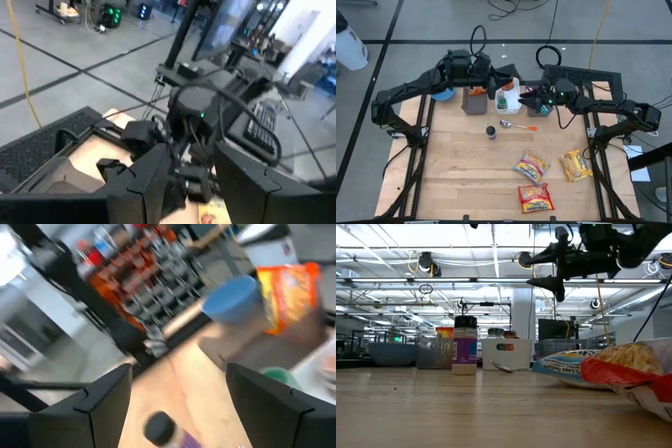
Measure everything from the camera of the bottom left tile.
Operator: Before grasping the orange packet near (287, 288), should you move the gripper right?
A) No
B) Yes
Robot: B
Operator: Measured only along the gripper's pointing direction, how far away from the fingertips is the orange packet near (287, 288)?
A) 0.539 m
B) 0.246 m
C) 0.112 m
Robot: B
